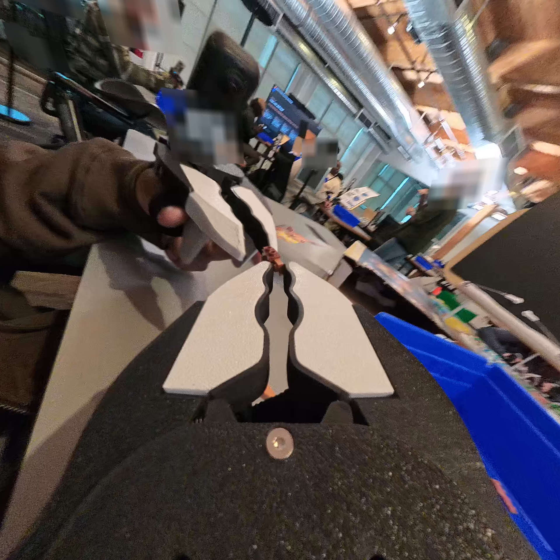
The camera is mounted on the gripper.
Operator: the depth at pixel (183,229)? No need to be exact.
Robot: 7 inches.
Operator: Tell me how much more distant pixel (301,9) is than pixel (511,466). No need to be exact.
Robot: 144 inches.
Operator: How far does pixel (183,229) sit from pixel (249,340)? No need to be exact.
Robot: 6 inches.
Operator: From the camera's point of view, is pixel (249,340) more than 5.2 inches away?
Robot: No.
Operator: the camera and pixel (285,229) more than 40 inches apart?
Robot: No.
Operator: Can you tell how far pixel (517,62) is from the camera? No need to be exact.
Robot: 112 inches.
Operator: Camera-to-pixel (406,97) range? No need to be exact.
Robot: 193 inches.
